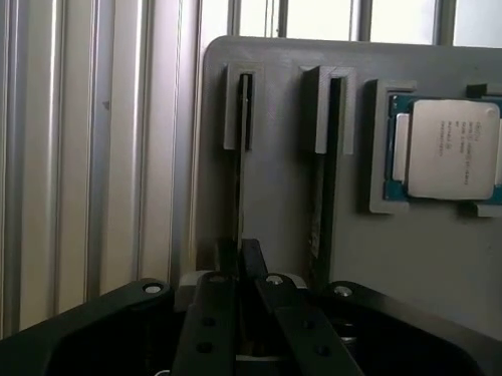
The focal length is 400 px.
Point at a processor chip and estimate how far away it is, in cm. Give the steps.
Location: (450, 145)
Opposite edges: (449, 200), (457, 100)
Apparent span = √((457 - 449)² + (200 - 100)²) = 100 px
True span ≈ 4.2 cm
Distance = focal length × true span / apparent span = 400 × 4.2 / 100 = 16.8 cm
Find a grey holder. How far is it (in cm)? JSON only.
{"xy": [285, 226], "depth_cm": 18.2}
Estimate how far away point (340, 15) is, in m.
0.184
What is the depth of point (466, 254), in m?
0.181
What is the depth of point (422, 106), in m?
0.164
